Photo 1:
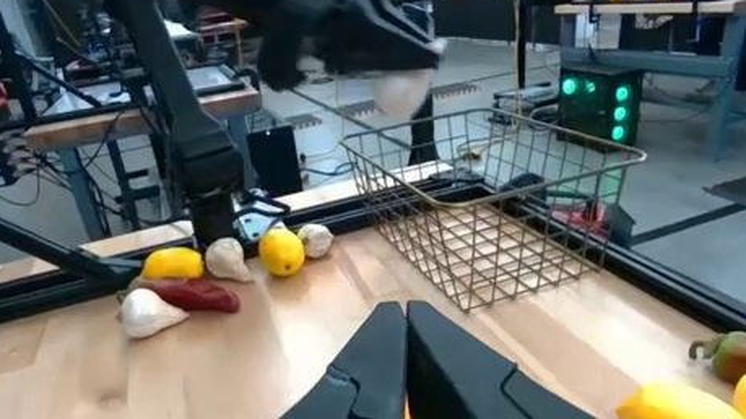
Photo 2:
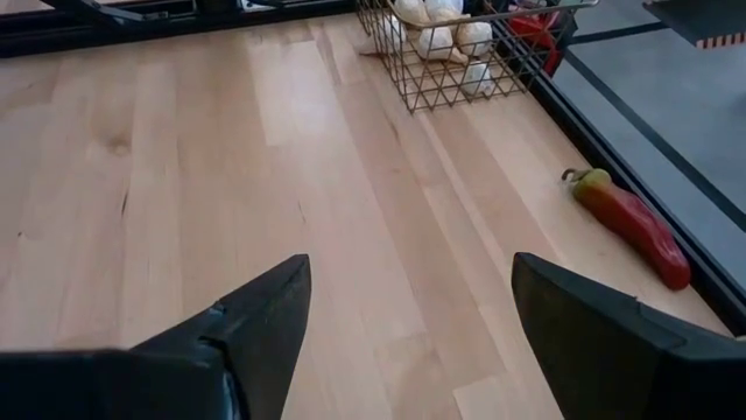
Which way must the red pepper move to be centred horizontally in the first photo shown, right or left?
right
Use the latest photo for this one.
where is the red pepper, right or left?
right
